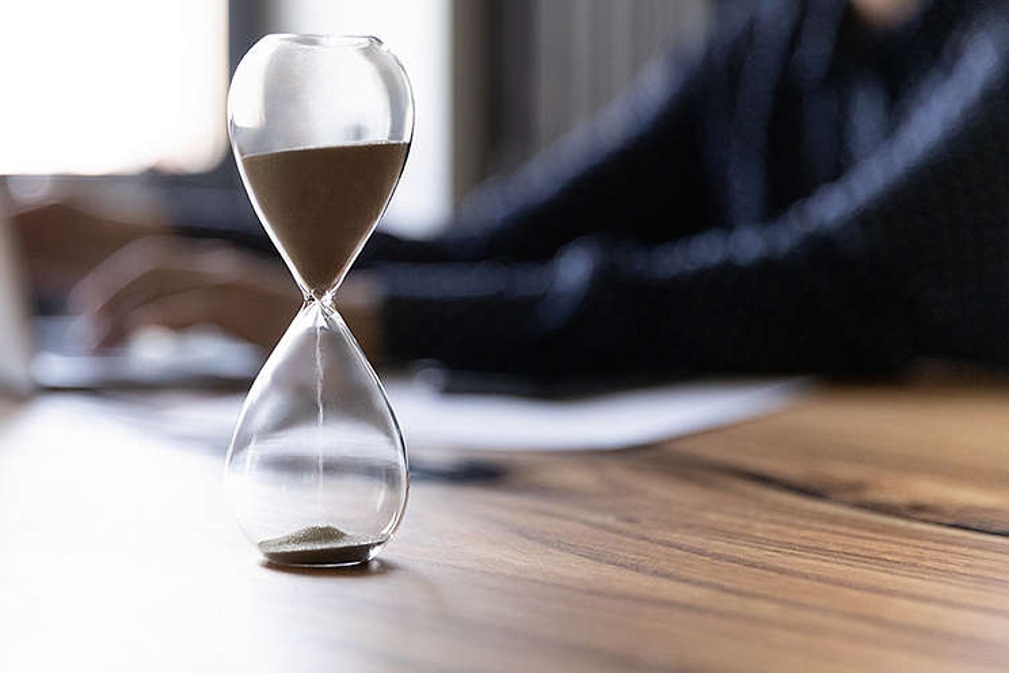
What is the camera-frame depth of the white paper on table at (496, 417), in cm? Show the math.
Edge pixels: (113, 404), (786, 404)
Real span across the view ≈ 37.8 cm
Span in pixels = 786 - 113 = 673 px
Focal length ≈ 1460 px
Depth = focal length × real span / span in pixels = 1460 × 37.8 / 673 = 82.0 cm
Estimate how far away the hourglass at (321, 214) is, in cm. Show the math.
Edge pixels: (321, 36), (321, 568)
Real span across the view ≈ 17.2 cm
Span in pixels = 568 - 36 = 532 px
Depth = focal length × real span / span in pixels = 1460 × 17.2 / 532 = 47.2 cm
